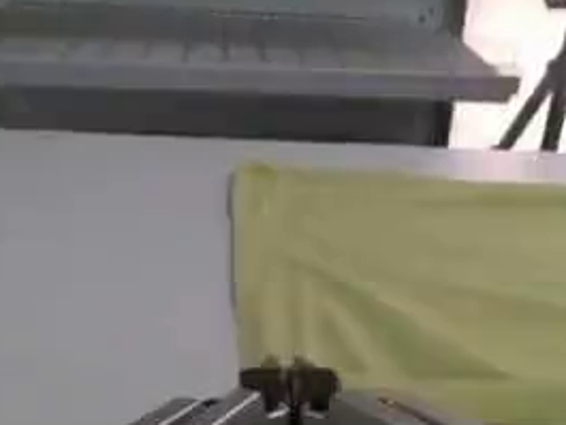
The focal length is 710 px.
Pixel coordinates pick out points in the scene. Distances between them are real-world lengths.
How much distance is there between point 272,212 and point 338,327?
120mm

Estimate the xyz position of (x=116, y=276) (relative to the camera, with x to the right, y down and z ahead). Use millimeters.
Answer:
(-83, 32, 345)

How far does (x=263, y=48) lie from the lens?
1086 millimetres

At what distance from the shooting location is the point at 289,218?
0.417m

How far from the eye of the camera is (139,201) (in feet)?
1.394

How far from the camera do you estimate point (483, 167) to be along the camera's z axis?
520 millimetres

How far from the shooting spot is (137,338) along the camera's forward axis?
0.301m

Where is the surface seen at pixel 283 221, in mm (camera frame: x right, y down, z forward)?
(-1, 5, 413)

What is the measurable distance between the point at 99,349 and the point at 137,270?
0.066 meters

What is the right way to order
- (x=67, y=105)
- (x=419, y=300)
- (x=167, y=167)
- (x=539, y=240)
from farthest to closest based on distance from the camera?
(x=67, y=105) → (x=167, y=167) → (x=539, y=240) → (x=419, y=300)

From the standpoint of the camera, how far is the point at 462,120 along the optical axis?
144.0 centimetres

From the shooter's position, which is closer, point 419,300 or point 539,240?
point 419,300

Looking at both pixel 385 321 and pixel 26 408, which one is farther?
pixel 385 321

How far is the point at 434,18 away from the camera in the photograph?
1323 mm

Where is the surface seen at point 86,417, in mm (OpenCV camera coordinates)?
(-73, 75, 256)

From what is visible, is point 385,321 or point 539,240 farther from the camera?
point 539,240

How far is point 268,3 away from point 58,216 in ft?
3.199

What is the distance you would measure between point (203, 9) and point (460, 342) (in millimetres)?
1081

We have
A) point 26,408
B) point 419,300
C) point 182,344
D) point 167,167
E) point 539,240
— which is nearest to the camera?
point 26,408

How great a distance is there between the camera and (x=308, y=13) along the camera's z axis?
51.30 inches

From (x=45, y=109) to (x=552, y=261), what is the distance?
3.603 ft

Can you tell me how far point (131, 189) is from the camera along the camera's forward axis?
0.440 meters

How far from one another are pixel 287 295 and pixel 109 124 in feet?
3.437
